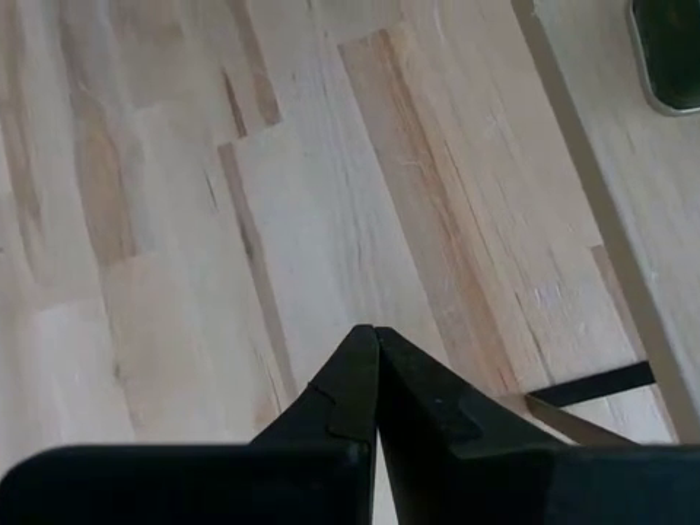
- So how far away from us is the surface at (661, 371) in this picture?
1) 11 centimeters
2) 5 centimeters
3) 7 centimeters
4) 3 centimeters
- 1
- What is the depth value of the surface at (223, 394)?
1) 26 centimeters
2) 12 centimeters
3) 5 centimeters
- 1
- Need depth of the surface at (59, 344) from the camera.
1) 126 centimeters
2) 58 centimeters
3) 12 centimeters
4) 27 centimeters
- 4
- Am I right that the surface at (362, 266) is closer to the camera than the surface at (675, 376), or not?
1) No
2) Yes
- 1
- The surface at (684, 384) vs the surface at (28, 29), which is nearer the lens?
1) the surface at (28, 29)
2) the surface at (684, 384)
- 2
